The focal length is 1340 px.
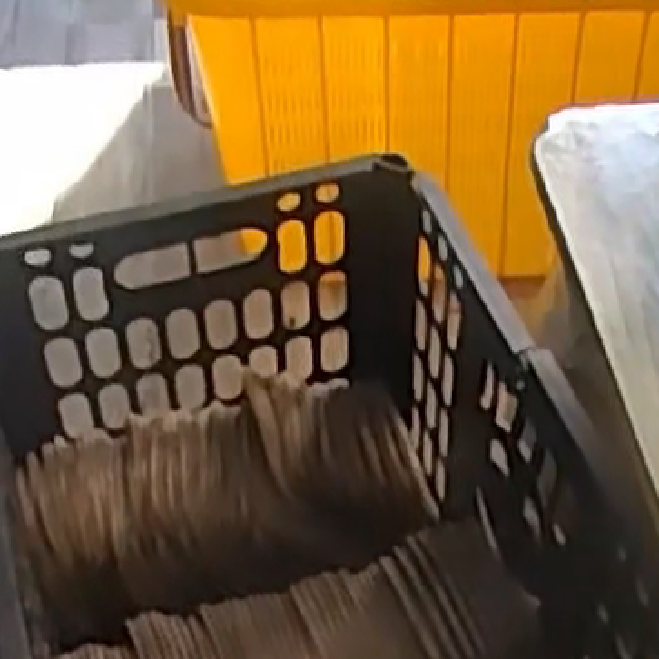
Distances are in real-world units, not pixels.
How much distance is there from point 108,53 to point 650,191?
5.135ft

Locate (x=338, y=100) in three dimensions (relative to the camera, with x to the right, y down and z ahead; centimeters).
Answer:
(1.0, -23.9, 140.4)

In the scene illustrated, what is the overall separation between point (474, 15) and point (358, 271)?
0.44 meters

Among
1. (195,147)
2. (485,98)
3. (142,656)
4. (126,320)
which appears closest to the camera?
(142,656)

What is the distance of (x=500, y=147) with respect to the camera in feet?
4.67

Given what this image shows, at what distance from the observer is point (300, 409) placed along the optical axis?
100.0 centimetres

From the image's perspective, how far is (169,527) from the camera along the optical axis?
3.027 feet

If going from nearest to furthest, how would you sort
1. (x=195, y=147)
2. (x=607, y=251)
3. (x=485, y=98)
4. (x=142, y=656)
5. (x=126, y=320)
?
(x=607, y=251), (x=142, y=656), (x=126, y=320), (x=485, y=98), (x=195, y=147)

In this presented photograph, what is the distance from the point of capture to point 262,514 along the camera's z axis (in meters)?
0.93

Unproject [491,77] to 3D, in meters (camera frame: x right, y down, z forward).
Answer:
(0.167, -0.260, 1.374)

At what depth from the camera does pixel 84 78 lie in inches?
83.10

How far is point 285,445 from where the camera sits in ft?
3.26

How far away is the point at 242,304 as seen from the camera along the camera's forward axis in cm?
98.0

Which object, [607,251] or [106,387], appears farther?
[106,387]

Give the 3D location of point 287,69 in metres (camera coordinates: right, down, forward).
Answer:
(-0.042, -0.266, 1.385)

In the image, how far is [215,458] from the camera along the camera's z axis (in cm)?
98.7

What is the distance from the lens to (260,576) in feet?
3.05

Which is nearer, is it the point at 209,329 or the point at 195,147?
the point at 209,329

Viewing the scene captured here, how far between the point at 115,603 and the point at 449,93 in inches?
28.32

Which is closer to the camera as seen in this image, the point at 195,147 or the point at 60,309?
the point at 60,309

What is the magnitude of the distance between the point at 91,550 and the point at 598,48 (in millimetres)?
761

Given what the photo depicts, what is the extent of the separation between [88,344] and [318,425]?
0.587 ft

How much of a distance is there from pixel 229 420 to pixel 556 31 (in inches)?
23.00
